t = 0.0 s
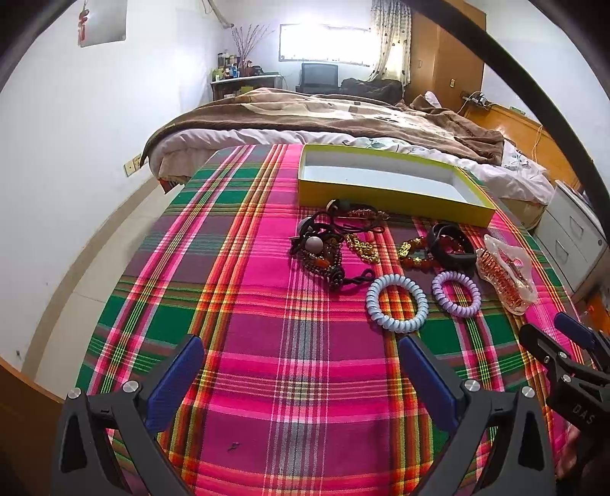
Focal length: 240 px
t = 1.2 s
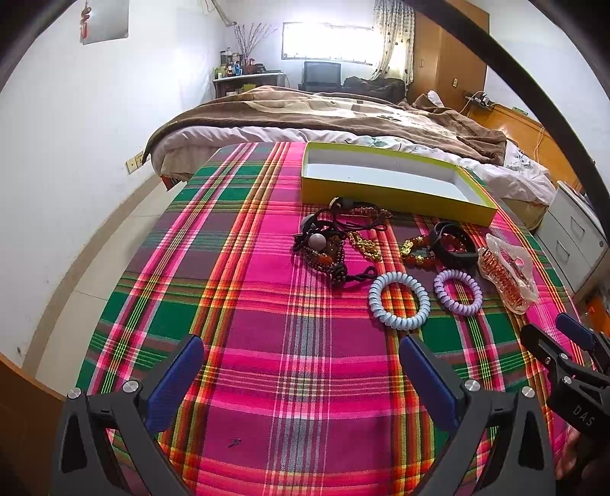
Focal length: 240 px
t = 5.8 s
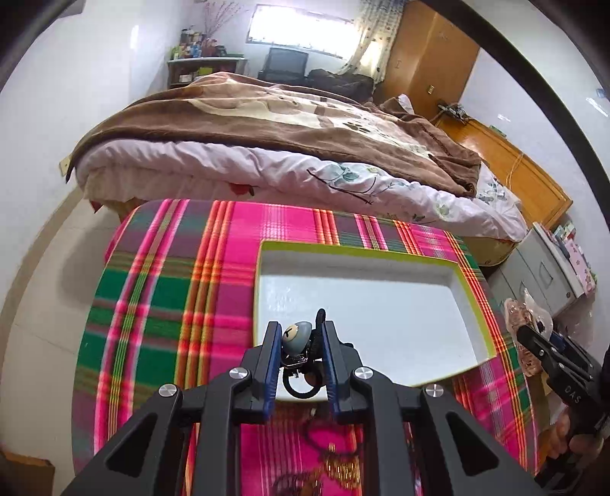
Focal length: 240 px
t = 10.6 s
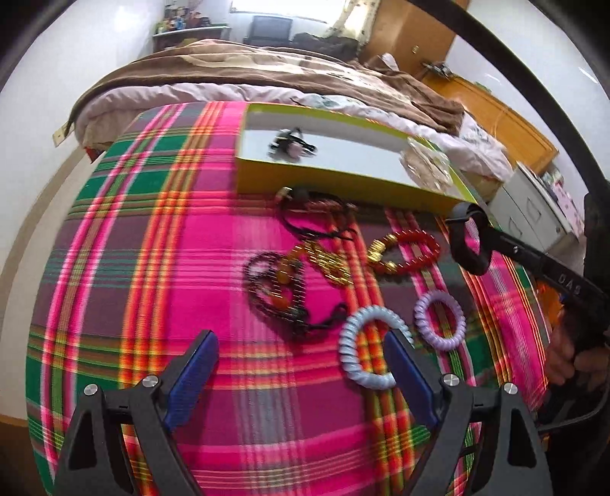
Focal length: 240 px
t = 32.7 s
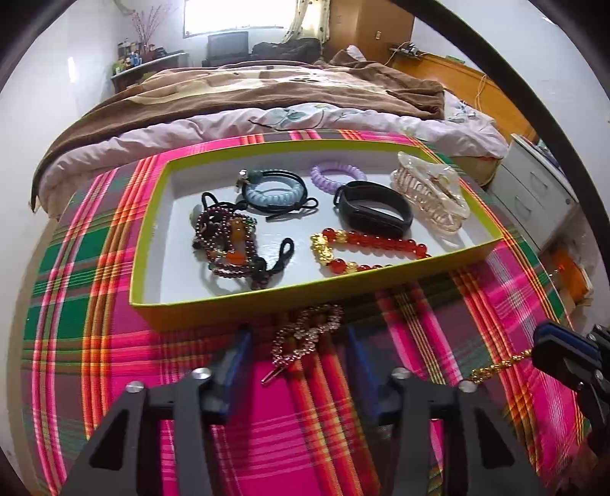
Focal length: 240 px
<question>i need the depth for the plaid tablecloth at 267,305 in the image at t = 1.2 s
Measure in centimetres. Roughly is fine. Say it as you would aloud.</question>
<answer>Seventeen centimetres</answer>
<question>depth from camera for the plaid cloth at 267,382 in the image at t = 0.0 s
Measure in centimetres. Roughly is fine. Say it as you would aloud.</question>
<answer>Thirteen centimetres</answer>
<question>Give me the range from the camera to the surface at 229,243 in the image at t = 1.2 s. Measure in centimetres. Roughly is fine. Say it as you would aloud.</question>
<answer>Twenty-two centimetres</answer>
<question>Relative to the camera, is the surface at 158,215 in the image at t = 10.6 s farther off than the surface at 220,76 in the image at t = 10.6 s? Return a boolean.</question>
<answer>False</answer>
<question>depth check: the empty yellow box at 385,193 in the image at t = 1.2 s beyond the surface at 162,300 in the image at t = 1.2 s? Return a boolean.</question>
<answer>True</answer>
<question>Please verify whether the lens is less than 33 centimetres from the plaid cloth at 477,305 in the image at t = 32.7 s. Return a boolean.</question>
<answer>True</answer>
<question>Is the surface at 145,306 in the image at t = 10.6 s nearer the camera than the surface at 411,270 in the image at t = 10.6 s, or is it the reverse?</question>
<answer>The surface at 145,306 in the image at t = 10.6 s</answer>
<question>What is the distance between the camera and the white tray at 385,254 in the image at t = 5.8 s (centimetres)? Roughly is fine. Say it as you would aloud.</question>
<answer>Twenty-seven centimetres</answer>
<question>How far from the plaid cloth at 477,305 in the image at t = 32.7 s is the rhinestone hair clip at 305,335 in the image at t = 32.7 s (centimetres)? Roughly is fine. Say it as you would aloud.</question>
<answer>Fourteen centimetres</answer>
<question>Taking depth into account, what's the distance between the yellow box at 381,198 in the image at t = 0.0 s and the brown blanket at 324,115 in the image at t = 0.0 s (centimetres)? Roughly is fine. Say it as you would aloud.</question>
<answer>Ninety centimetres</answer>
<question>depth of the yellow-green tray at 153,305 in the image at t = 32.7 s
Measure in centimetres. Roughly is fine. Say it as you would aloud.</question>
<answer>Ten centimetres</answer>
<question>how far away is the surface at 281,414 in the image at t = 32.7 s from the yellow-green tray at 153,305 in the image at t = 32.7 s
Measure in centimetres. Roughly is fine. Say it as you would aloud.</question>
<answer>Eight centimetres</answer>
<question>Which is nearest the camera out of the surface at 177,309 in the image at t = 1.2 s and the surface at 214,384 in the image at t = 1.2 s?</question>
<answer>The surface at 214,384 in the image at t = 1.2 s</answer>
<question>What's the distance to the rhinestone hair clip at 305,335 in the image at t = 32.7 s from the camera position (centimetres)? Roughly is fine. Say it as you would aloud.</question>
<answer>Thirteen centimetres</answer>
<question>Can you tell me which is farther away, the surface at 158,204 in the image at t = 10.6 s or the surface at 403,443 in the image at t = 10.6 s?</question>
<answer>The surface at 158,204 in the image at t = 10.6 s</answer>
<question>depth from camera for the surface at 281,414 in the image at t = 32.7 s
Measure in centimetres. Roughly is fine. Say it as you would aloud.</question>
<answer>Ten centimetres</answer>
